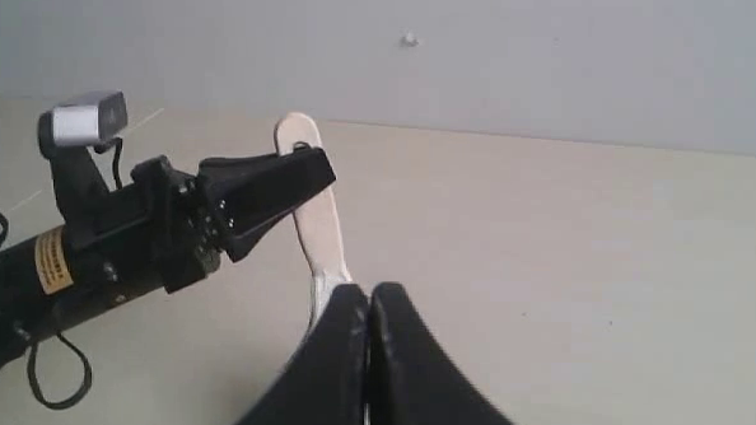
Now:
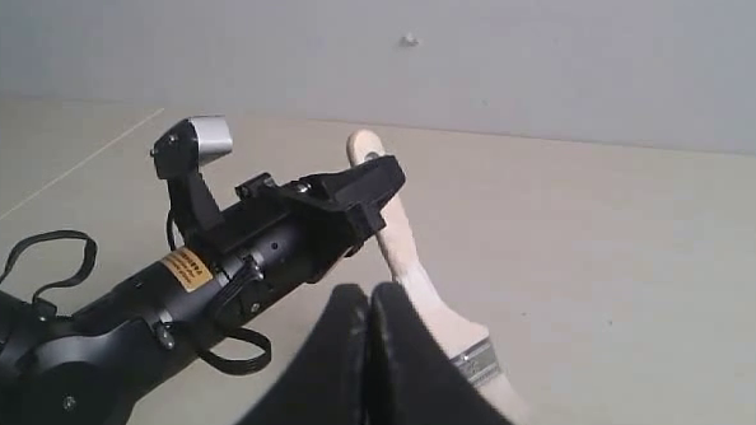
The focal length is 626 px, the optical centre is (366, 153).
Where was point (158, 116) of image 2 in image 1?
[157, 115]
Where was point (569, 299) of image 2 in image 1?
[567, 299]
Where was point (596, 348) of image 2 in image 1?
[593, 347]
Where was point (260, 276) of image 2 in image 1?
moved
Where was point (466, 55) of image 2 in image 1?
[465, 55]
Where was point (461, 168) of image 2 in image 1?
[460, 168]
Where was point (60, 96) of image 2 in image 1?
[60, 95]
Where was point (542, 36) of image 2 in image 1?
[541, 36]
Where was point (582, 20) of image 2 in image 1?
[581, 21]
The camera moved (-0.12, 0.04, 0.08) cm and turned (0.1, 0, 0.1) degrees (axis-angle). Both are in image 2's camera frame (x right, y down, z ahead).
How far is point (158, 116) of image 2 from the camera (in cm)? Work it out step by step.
Match in image 1: (157, 115)
Lens distortion: small
With the camera's turn undone = (157, 115) rotated by (-0.1, 0, -0.1) degrees = (157, 116)
Shift in x = 157 − 158 = -1 px, too small to triangulate
Depth ≈ 97.9 cm
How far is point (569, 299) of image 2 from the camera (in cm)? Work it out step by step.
Match in image 1: (567, 299)
Lens distortion: small
With the camera's turn undone = (567, 299) rotated by (-0.1, 0, -0.1) degrees = (567, 300)
Shift in x = 567 − 569 = -2 px, too small to triangulate
Depth ≈ 51.2 cm
